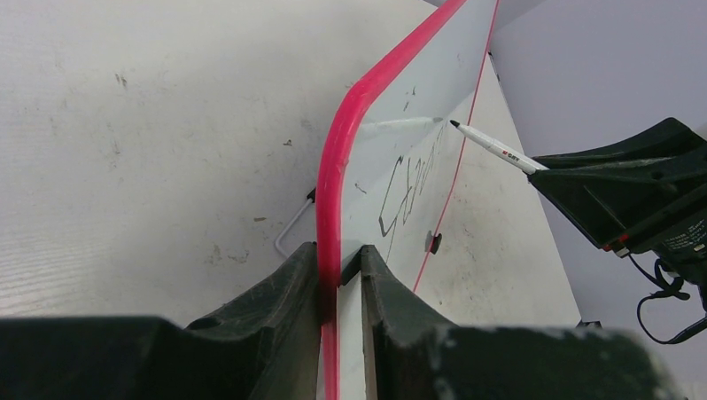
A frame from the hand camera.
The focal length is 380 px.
estimated depth of point (298, 279):
0.10m
larger camera distance point (431, 258) or point (27, 55):
point (431, 258)
nearer item, point (553, 219) vs point (626, 149):
point (626, 149)
point (692, 372) distance to camera:
0.77m
measured depth of point (642, 68):
0.77m
